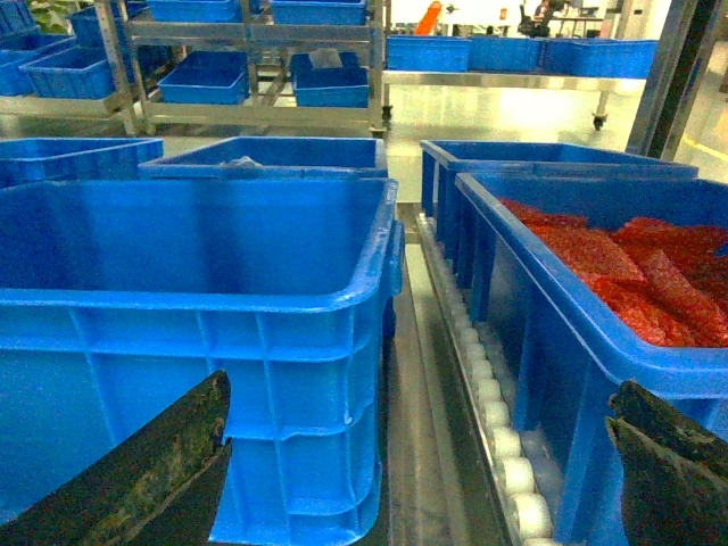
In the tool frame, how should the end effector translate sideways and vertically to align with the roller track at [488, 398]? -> 98 millimetres to the right, 242 millimetres down
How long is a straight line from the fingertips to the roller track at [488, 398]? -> 359 millimetres
